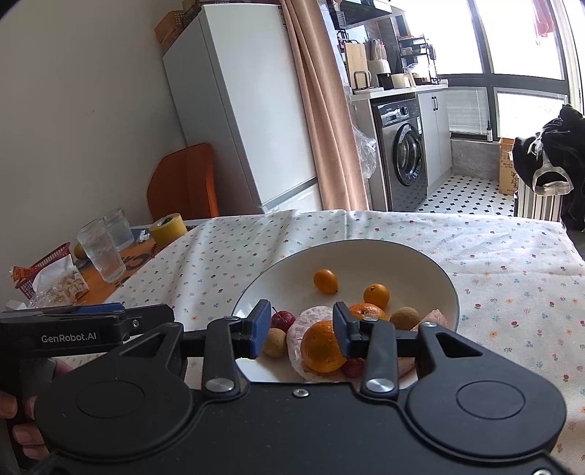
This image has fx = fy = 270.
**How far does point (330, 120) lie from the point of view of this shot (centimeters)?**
114 centimeters

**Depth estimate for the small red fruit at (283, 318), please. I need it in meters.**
0.25 meters

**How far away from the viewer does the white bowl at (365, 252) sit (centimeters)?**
30 centimeters

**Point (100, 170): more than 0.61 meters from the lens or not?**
yes

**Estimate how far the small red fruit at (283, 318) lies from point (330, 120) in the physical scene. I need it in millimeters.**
1093 millimeters

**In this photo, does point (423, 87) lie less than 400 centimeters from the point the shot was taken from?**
yes

